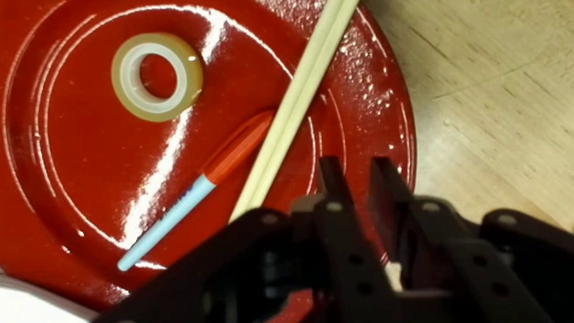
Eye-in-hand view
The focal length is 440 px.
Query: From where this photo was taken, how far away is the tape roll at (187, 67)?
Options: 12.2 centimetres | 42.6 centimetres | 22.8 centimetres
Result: 22.8 centimetres
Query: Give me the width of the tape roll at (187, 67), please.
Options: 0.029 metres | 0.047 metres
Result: 0.047 metres
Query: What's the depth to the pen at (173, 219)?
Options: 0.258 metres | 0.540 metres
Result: 0.258 metres
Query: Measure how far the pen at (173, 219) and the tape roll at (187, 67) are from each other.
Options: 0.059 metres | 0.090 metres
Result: 0.090 metres
